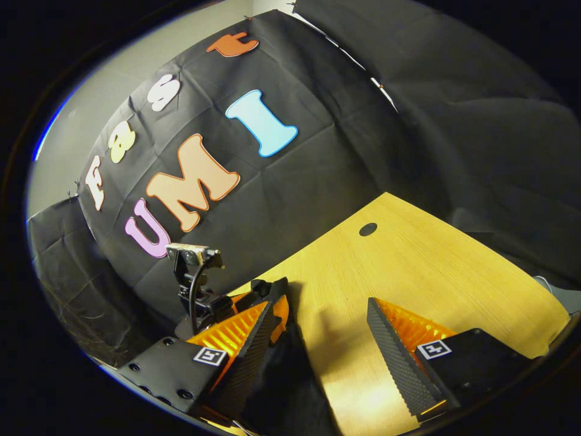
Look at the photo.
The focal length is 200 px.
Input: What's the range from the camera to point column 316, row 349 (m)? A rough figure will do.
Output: about 0.30 m
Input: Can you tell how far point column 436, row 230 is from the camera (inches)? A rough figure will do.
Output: about 14 in
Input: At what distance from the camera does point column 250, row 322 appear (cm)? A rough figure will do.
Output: about 11 cm
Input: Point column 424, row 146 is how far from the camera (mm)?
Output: about 585 mm
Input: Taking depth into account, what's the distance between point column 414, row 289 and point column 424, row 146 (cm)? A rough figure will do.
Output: about 62 cm
